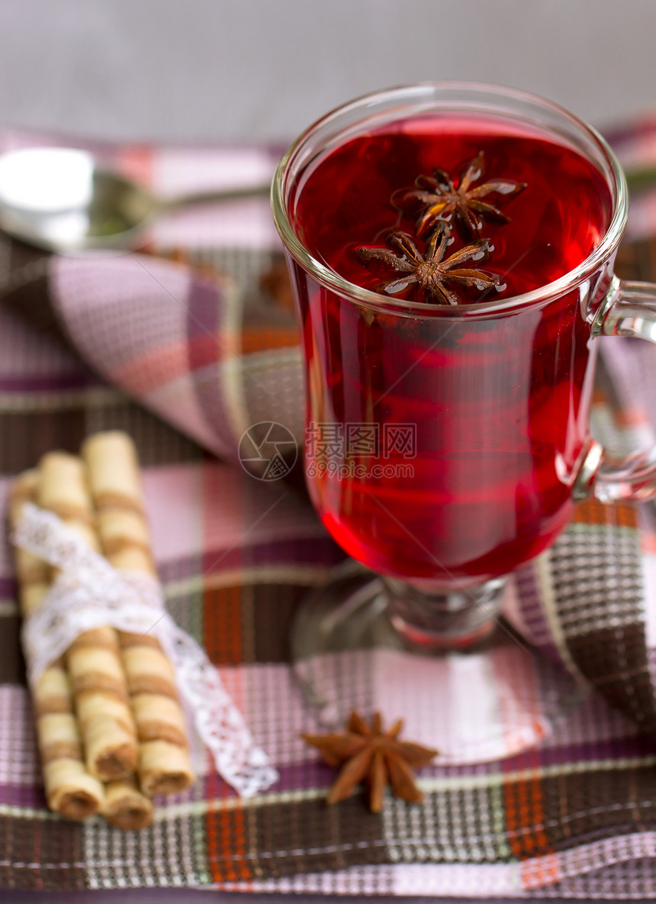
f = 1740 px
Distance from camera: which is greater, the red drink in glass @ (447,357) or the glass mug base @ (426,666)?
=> The farther one is the glass mug base.
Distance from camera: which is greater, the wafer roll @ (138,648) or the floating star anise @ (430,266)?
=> The farther one is the wafer roll.
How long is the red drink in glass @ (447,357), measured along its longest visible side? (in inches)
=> Estimated 4.0 inches.
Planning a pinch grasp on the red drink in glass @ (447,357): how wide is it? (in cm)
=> That'd be about 6.2 centimeters.
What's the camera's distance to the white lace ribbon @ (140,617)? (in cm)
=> Depth: 43.7 centimeters.
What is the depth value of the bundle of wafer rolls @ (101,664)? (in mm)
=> Depth: 421 millimeters.
